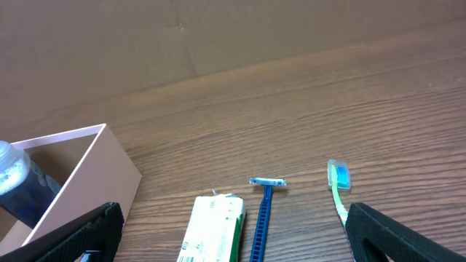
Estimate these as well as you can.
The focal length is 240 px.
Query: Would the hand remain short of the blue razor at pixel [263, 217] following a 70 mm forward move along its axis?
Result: Yes.
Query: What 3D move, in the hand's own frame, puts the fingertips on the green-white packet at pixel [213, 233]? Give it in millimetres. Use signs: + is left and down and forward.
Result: 18, 118, 97
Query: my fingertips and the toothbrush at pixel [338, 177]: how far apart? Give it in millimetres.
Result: 215
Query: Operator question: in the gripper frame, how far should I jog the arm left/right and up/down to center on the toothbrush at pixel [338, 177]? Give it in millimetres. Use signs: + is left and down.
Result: -123, 90
